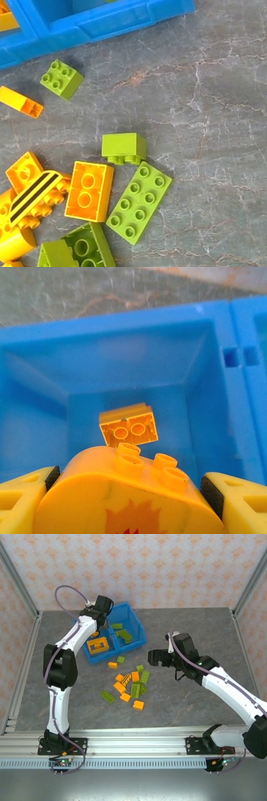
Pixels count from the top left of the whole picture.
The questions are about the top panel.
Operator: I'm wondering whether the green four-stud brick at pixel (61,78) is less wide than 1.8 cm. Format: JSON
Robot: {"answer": false}
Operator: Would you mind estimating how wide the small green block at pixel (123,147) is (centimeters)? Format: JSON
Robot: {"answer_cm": 4.1}
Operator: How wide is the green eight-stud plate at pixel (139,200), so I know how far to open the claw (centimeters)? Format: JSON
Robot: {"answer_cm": 3.2}
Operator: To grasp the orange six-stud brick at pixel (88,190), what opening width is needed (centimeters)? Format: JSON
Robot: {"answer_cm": 3.7}
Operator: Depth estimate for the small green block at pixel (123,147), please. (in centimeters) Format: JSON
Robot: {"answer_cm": 27.7}
